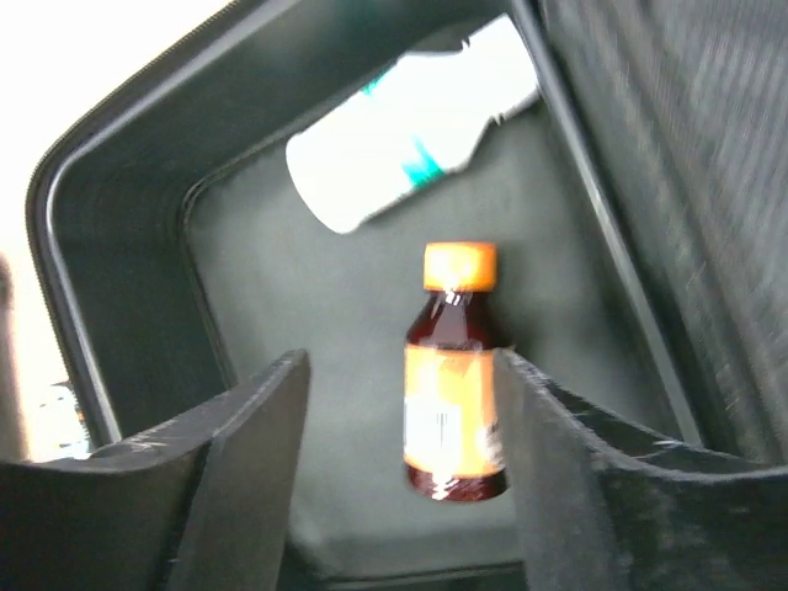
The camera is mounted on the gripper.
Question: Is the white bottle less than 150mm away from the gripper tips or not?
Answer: Yes

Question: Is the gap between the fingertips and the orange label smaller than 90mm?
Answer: Yes

